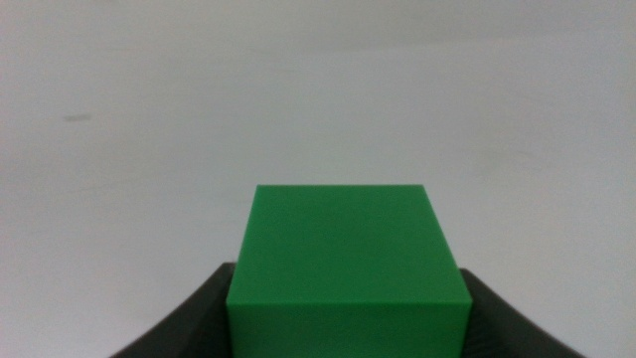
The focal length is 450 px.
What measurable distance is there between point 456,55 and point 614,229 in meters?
0.138

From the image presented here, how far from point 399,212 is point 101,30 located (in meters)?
0.174

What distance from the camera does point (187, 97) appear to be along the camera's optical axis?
0.227m

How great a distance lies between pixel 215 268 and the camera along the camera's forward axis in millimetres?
248

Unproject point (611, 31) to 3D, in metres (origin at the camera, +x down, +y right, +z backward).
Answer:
(-0.078, 0.157, -0.234)

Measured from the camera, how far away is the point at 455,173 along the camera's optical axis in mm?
245

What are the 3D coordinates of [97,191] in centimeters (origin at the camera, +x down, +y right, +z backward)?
(0.5, -11.1, -23.4)

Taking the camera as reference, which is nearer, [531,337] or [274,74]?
[531,337]

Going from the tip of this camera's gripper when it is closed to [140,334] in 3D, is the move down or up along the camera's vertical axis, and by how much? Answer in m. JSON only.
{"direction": "down", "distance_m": 0.054}

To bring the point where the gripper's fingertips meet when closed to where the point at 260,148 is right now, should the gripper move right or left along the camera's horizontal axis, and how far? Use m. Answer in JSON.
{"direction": "left", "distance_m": 0.034}

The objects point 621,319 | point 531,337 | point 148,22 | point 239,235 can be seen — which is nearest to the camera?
point 531,337

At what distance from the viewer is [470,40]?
9.08 inches

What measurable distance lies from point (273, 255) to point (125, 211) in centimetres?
16.0

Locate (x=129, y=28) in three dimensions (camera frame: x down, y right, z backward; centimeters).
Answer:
(-7.4, -8.8, -21.8)

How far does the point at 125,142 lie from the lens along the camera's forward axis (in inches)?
9.04

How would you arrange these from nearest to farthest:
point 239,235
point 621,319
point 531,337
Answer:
point 531,337, point 239,235, point 621,319

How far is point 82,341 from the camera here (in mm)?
252

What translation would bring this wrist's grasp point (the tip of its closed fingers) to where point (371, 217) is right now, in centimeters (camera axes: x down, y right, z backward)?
(-2.2, 0.9, -0.4)

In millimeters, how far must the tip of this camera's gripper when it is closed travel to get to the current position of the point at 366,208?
28

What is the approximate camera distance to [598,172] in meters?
0.250

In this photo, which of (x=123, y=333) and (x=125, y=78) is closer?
(x=125, y=78)

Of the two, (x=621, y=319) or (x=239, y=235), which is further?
(x=621, y=319)

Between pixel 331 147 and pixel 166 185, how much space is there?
89 millimetres

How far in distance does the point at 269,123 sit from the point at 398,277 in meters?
0.150

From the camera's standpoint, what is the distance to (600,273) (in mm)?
264

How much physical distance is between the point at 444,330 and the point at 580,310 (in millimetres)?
221

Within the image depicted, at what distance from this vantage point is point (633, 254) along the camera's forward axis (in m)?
0.262
